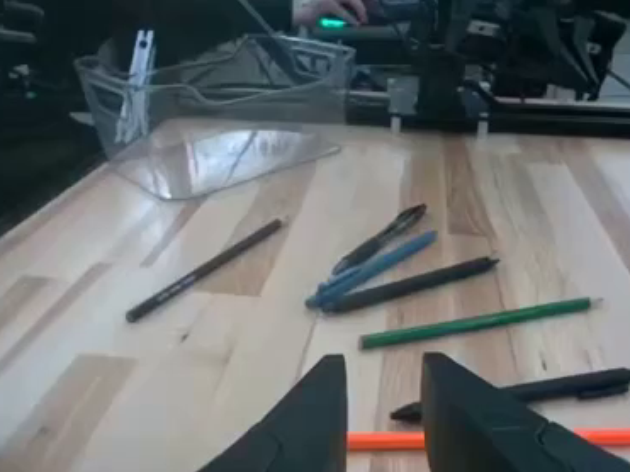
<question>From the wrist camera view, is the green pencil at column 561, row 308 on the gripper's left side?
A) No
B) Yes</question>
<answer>A</answer>
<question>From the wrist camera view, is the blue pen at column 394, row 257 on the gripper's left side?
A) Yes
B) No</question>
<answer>B</answer>
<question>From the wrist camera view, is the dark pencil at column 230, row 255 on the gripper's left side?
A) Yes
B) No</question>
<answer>A</answer>
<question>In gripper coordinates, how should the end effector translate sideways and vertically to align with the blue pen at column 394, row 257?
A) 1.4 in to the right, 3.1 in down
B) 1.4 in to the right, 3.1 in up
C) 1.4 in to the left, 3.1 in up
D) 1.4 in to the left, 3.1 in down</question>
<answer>A</answer>
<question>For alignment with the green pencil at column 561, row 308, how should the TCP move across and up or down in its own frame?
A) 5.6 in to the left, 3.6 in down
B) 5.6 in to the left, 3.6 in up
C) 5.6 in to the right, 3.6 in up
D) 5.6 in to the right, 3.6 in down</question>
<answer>D</answer>
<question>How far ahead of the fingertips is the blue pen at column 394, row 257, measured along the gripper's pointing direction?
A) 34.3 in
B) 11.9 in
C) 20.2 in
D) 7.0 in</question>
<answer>B</answer>
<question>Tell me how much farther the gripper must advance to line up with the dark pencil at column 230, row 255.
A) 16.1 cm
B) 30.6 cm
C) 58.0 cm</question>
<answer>B</answer>
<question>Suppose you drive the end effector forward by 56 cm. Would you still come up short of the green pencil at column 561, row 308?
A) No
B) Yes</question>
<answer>A</answer>
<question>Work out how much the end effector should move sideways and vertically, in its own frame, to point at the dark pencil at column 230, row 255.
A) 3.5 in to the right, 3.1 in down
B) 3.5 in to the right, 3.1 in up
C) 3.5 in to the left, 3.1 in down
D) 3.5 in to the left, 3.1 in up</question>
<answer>C</answer>
